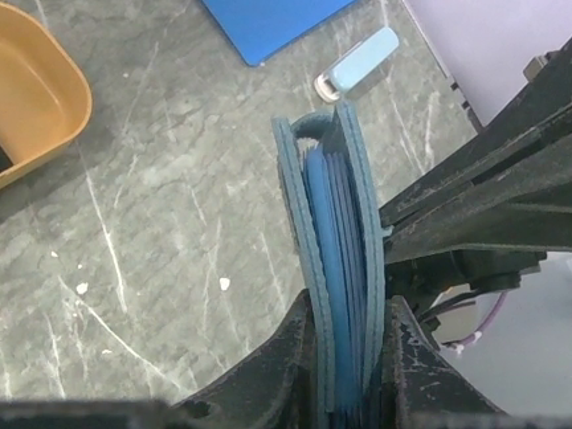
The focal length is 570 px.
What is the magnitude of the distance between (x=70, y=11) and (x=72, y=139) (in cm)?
12.8

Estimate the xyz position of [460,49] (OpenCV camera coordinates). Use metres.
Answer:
(0.239, -0.227, 0.762)

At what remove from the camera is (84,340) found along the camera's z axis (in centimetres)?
41.2

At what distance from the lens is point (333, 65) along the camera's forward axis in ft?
1.898

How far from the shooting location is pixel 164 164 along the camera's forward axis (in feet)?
1.574

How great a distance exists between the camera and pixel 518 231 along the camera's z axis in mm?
168

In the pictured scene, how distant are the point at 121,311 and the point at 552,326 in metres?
0.564

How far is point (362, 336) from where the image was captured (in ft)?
0.350

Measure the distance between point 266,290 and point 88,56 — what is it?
0.753 feet

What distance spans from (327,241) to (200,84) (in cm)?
43.3

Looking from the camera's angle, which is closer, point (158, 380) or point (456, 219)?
point (456, 219)

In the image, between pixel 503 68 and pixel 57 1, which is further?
pixel 503 68

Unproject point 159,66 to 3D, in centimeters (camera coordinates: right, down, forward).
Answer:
(-10.1, -12.2, 50.1)

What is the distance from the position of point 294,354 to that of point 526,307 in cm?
68.3

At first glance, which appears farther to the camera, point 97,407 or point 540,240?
point 540,240

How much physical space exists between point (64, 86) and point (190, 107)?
105 millimetres

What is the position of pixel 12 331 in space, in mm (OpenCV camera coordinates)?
(-169, 74, 392)

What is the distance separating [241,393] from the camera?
0.081 metres

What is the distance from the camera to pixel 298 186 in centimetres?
11.0

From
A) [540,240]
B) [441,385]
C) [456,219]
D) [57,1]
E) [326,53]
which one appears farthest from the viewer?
[326,53]

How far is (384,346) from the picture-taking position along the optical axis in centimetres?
10.4

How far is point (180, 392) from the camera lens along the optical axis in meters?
0.436

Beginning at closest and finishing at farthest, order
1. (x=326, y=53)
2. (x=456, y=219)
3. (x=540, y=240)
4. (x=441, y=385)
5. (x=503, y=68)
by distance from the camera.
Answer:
(x=441, y=385) < (x=456, y=219) < (x=540, y=240) < (x=326, y=53) < (x=503, y=68)
